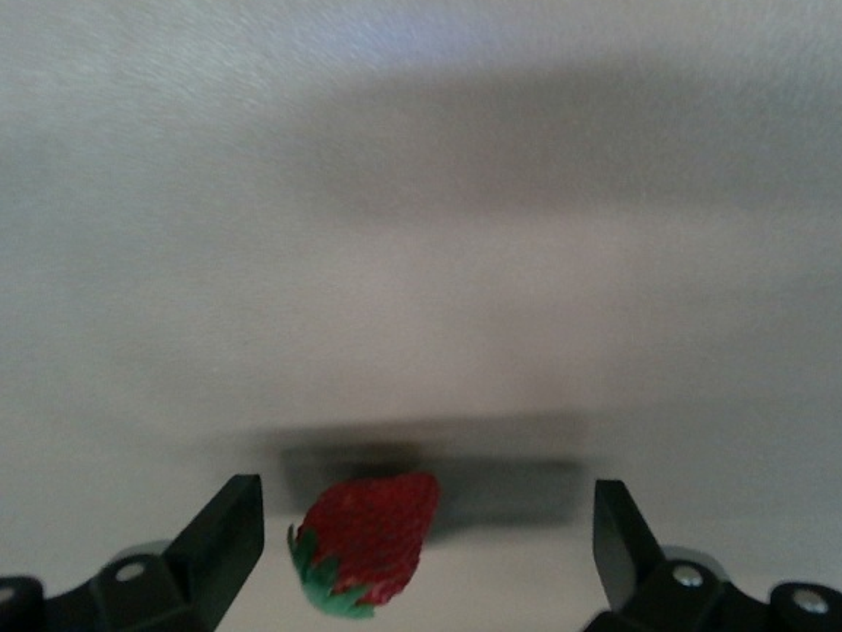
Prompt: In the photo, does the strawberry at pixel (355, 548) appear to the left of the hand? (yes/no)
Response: yes

